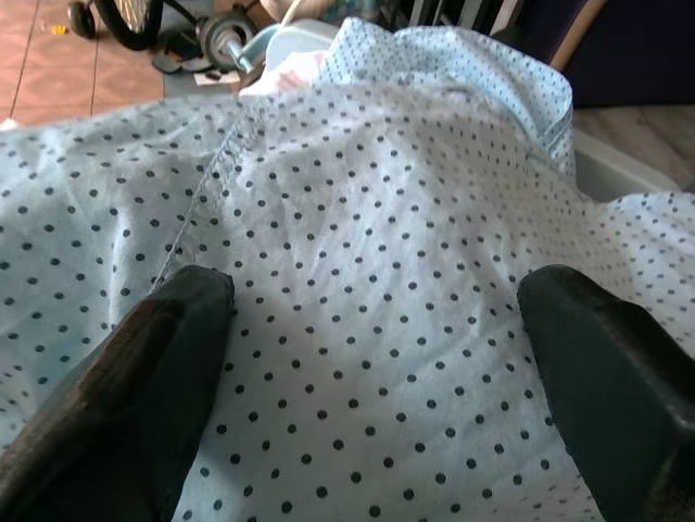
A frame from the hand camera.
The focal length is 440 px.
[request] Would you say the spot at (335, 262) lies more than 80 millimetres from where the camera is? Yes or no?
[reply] yes
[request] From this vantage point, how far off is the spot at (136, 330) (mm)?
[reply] around 66 millimetres
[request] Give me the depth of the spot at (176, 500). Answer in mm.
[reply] around 71 millimetres
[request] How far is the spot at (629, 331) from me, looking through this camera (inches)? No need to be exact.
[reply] around 3 inches
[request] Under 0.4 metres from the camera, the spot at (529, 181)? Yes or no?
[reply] yes
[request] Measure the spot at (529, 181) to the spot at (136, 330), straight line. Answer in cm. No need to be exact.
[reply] around 14 centimetres
